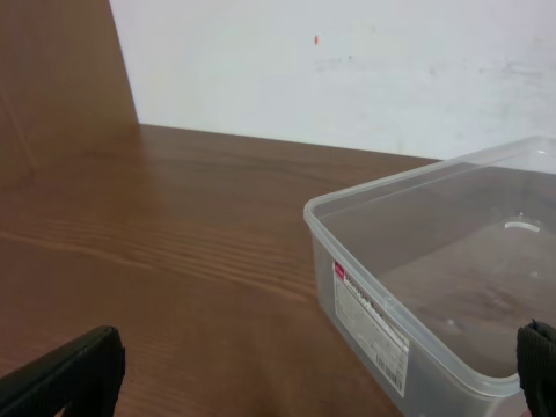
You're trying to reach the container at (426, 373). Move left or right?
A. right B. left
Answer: A.
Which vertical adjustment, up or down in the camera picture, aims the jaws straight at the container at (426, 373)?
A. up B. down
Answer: B.
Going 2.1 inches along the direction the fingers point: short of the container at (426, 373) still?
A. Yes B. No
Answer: A.
